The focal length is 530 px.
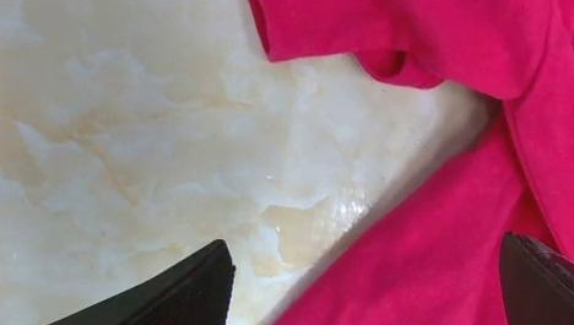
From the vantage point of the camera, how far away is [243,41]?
21.2 centimetres

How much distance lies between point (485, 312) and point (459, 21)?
129 millimetres

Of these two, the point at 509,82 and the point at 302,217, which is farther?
the point at 302,217

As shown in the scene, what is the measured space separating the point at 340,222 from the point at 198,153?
66 millimetres

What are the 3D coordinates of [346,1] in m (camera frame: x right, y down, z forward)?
(0.024, -0.063, 0.209)

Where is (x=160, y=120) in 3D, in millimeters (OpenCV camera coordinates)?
(-46, -15, 206)

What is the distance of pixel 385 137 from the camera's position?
23.2 centimetres

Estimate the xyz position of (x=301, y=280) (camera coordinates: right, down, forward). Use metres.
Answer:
(0.007, 0.050, 0.226)

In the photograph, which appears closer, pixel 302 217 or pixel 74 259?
pixel 74 259

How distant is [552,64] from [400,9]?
6.7 cm

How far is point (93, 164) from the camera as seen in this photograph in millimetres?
201

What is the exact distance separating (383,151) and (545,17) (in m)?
0.086

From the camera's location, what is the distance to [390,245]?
0.727 feet

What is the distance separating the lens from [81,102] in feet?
0.652

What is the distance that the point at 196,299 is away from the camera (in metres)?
0.117

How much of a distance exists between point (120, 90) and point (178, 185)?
40 mm

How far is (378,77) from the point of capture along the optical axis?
22.2 cm

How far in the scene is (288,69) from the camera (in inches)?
8.59

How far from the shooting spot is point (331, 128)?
0.225 m

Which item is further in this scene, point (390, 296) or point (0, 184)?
point (390, 296)

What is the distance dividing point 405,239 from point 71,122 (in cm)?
13.5
